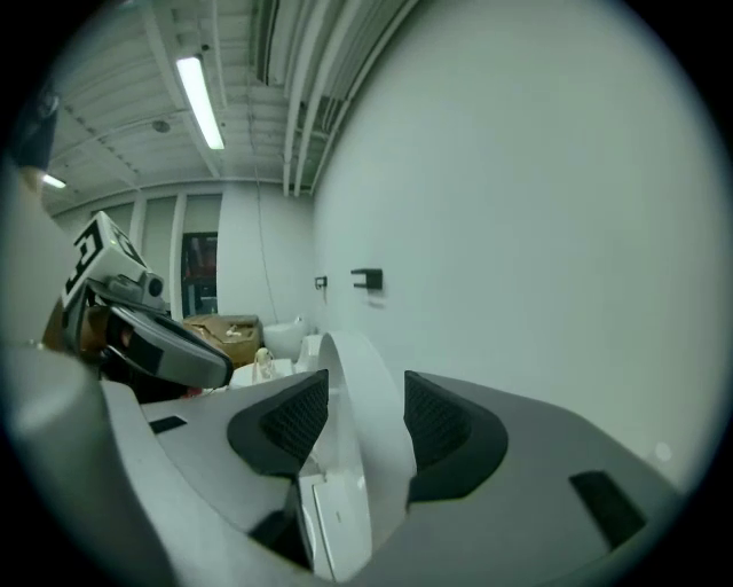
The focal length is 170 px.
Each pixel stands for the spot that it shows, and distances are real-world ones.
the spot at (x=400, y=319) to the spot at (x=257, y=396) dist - 25.5 in
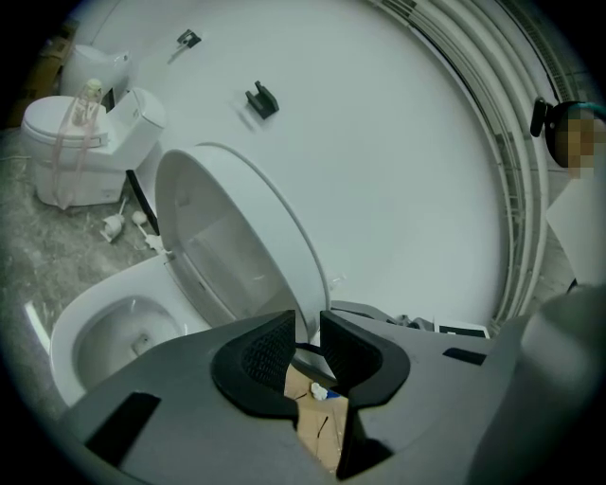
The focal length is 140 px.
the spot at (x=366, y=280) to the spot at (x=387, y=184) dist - 22.4 in
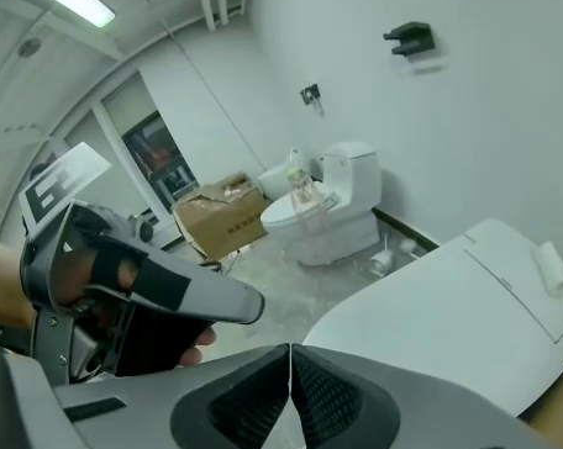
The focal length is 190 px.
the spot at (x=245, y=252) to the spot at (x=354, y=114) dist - 57.5 in
